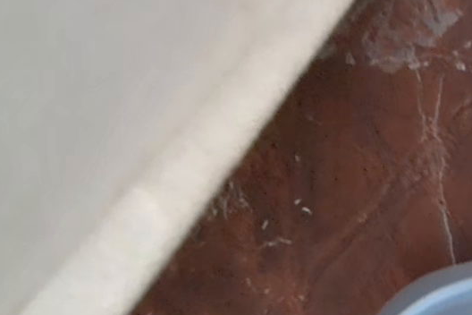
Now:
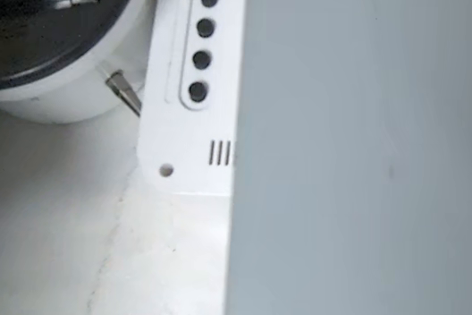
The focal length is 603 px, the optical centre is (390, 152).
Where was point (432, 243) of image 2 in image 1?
out of view
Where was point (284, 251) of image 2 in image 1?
out of view
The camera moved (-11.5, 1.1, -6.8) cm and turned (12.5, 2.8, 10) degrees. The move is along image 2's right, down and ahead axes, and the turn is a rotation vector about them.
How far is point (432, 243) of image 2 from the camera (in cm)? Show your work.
In image 1: out of view, so can't triangulate
Depth ≈ 7.3 cm
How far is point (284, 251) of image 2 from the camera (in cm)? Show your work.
In image 1: out of view, so can't triangulate
Depth ≈ 7.3 cm
